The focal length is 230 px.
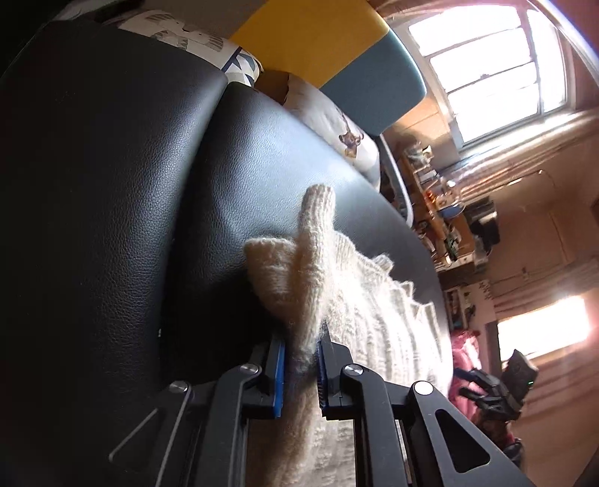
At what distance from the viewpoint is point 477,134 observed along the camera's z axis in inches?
45.04

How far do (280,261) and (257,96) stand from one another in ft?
0.876

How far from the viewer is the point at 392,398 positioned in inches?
2.60

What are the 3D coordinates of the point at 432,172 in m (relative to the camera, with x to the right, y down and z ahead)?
(0.801, -0.539, 1.139)

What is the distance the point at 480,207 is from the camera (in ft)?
6.077

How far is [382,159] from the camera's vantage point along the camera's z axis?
873mm

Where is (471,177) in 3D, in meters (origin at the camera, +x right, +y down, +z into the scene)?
(1.245, -0.615, 1.240)

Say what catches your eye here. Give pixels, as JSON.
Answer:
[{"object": "bright window", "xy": [487, 64]}]

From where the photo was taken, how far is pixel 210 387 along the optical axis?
71 mm

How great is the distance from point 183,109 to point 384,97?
903 millimetres

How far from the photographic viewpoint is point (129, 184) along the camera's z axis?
0.369 feet

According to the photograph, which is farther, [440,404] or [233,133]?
[233,133]

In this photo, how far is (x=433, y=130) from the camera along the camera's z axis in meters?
1.128

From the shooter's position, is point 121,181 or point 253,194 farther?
point 253,194

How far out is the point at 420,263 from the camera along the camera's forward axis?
1.900 feet

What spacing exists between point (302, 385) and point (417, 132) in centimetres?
156.9

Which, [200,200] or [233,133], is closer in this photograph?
[200,200]

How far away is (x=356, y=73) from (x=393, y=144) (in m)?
0.739
